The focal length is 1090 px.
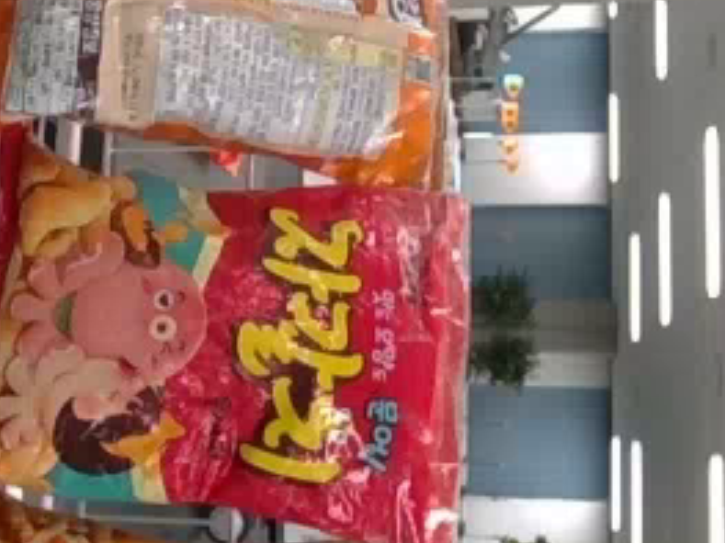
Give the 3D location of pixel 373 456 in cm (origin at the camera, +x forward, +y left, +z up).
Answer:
(45.0, -0.4, -7.6)

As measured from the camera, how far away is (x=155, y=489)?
0.439 metres

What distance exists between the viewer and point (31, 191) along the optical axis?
45.9 centimetres

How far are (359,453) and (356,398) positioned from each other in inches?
0.89

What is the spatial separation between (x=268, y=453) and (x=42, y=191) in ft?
0.483

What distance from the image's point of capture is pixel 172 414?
1.437 feet

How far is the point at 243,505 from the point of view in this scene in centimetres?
44.0

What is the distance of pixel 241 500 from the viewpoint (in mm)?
440

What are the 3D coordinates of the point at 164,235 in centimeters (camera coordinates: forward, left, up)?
(45.0, 8.3, 1.5)

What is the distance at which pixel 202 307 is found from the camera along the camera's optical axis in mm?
443

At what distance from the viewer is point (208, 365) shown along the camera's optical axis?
1.446 ft

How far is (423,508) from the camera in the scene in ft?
1.497

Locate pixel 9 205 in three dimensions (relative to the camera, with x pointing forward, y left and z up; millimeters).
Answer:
(470, 156, 29)

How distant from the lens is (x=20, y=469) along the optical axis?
42.8 cm
